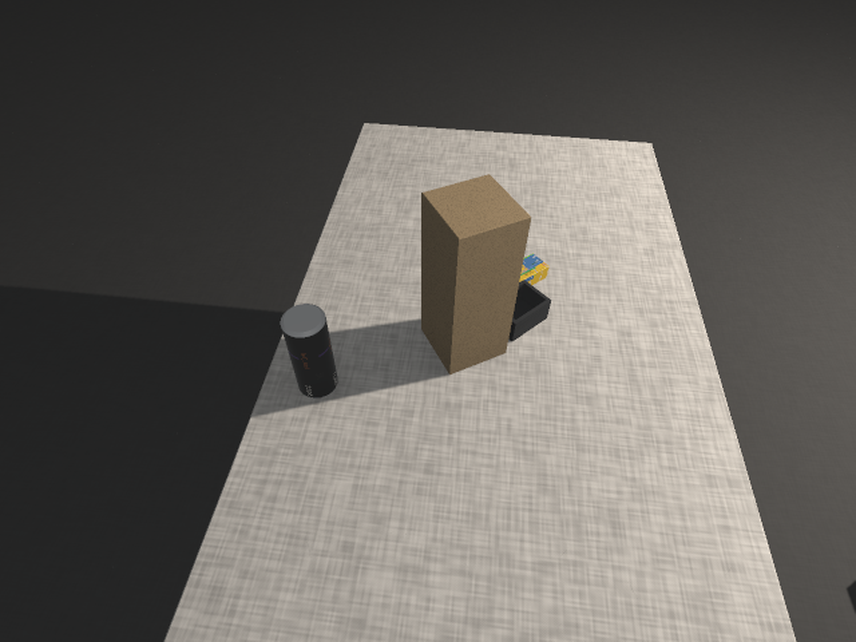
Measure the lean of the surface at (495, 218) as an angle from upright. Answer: approx. 90 degrees
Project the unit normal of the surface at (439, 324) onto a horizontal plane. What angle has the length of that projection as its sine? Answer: approx. 90 degrees
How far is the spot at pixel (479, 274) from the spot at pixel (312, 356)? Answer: approx. 22.2 cm
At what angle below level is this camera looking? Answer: approx. 48 degrees
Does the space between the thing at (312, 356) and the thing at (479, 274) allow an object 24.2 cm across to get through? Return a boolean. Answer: false
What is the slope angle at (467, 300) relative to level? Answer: approx. 90 degrees
